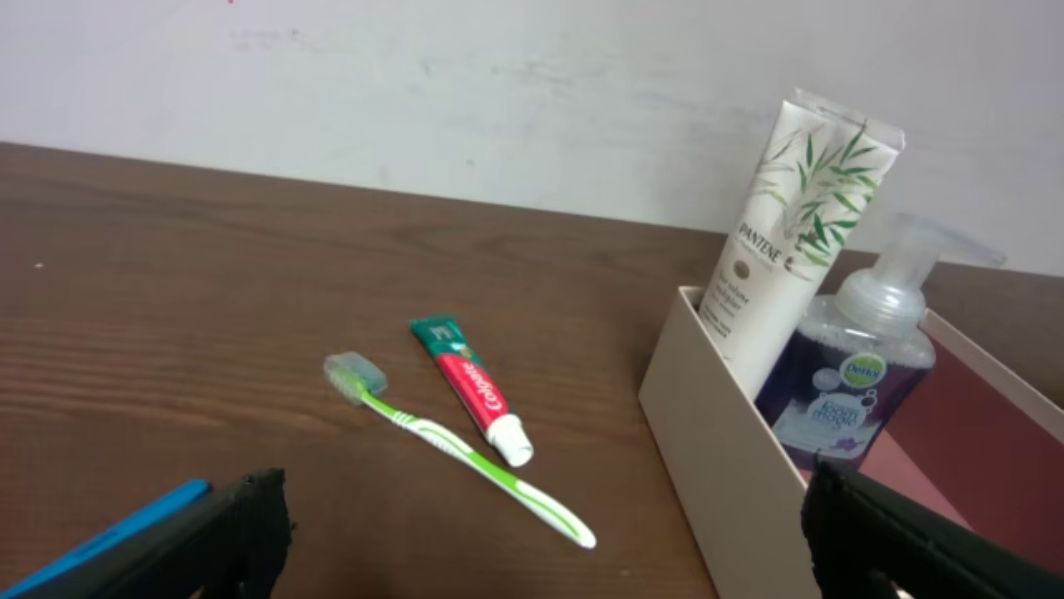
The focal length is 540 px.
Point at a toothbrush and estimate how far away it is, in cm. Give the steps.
Location: (356, 376)
Endpoints: (328, 358), (580, 546)
Span in the image = √((580 − 328)² + (546 − 358)²) = 314 px
Real span ≈ 18.7 cm
Distance from the camera = focal length × real span ÷ span in the image = 540 × 18.7 ÷ 314 = 32.2 cm
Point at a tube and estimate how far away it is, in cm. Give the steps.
Location: (833, 150)
Endpoints: (715, 345), (851, 110)
Span in the image = √((851 − 715)² + (345 − 110)²) = 272 px
Real span ≈ 12.7 cm
Distance from the camera = focal length × real span ÷ span in the image = 540 × 12.7 ÷ 272 = 25.2 cm
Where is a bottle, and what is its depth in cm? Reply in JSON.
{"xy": [855, 363], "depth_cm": 30.2}
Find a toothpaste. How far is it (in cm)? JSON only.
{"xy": [438, 331], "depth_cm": 37.7}
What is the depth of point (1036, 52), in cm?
56.7
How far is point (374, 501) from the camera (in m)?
0.27
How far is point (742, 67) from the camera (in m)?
0.55
